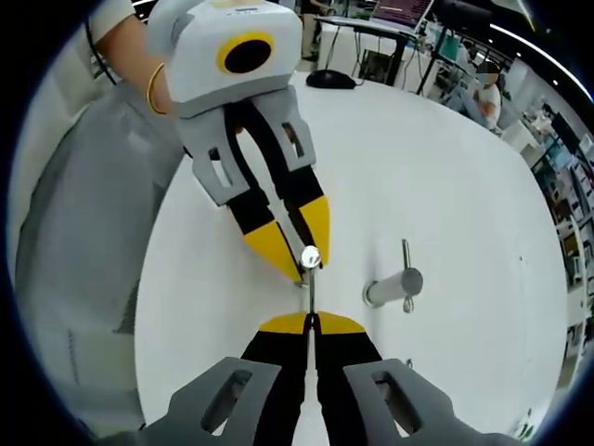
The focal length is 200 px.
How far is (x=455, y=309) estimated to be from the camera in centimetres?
16.2

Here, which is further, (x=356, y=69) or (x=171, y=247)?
(x=356, y=69)

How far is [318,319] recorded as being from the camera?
10.3cm

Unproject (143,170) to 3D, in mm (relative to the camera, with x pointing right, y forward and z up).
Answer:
(-218, 186, 74)

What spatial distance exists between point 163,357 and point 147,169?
22.9 cm

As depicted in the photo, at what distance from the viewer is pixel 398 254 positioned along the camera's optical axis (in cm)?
18.9

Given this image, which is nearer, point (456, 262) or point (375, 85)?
point (456, 262)

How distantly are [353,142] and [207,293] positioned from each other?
10.36 inches

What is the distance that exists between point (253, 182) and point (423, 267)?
18.8 centimetres

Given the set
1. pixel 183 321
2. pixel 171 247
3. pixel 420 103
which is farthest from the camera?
pixel 420 103

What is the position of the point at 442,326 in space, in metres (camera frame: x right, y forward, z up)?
(0.145, 0.154, -0.108)

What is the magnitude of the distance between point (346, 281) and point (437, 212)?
15.9cm

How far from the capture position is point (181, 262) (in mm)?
166

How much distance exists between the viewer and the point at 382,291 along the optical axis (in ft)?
0.453

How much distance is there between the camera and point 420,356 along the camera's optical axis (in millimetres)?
140

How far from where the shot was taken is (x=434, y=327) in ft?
0.506

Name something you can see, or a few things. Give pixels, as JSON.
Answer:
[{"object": "thin cotter pin", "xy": [313, 295]}]

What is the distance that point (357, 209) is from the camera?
0.687 ft
